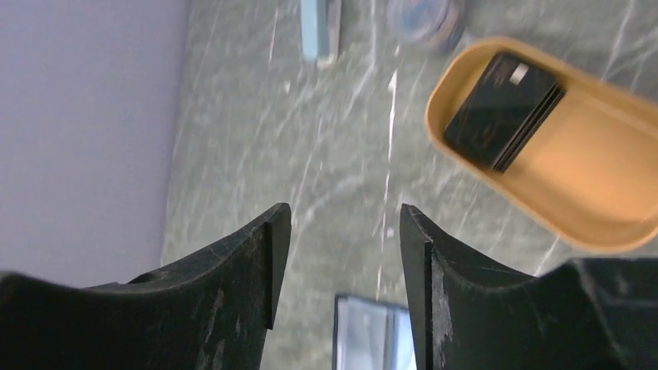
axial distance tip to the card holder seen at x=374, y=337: 24 millimetres
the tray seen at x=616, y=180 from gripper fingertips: 228 millimetres
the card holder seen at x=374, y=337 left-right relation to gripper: right
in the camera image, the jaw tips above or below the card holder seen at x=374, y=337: above
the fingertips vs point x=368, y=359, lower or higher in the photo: higher
